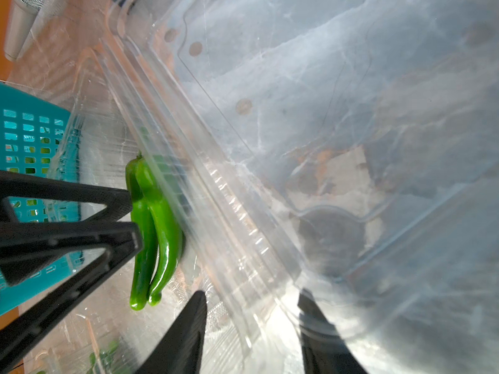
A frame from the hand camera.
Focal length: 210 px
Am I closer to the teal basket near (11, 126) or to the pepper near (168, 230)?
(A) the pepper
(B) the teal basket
A

